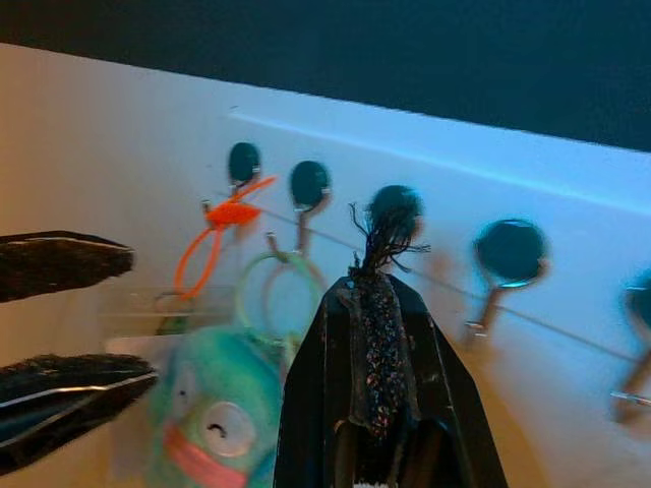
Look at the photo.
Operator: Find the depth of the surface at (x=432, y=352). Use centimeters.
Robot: 7.9 cm.
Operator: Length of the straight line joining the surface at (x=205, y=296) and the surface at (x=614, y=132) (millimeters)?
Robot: 179 mm.
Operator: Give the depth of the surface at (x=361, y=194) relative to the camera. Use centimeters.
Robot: 15.8 cm.
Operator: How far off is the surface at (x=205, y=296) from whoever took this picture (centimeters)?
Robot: 20.8 cm.
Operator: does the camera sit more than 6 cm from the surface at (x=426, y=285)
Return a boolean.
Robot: True
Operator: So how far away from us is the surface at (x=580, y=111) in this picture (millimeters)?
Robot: 117 mm.
